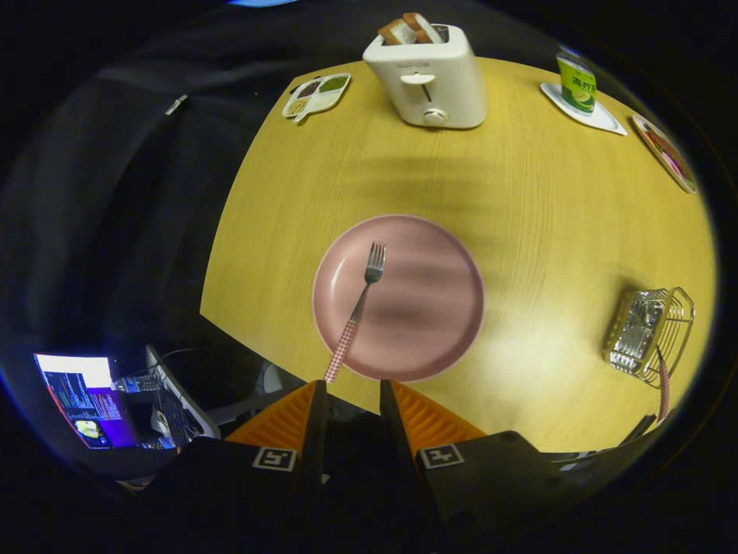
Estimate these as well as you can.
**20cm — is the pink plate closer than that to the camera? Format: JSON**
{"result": false}

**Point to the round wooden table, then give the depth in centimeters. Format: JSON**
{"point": [547, 230], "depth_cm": 23.4}

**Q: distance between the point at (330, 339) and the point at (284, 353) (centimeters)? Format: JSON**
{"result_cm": 11.3}

